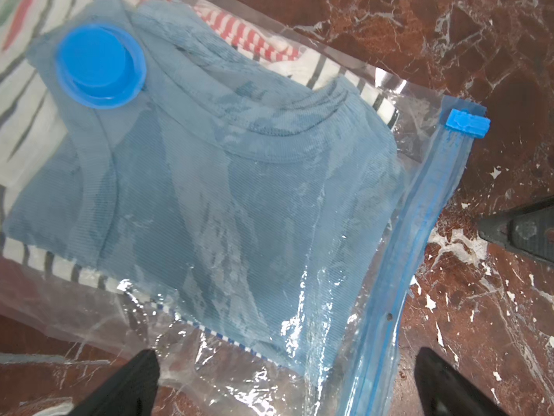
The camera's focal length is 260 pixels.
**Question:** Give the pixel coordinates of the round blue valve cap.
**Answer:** (98, 67)

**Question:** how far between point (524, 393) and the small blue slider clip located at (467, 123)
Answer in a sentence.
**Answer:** The real-world distance between point (524, 393) and the small blue slider clip located at (467, 123) is approximately 22.5 cm.

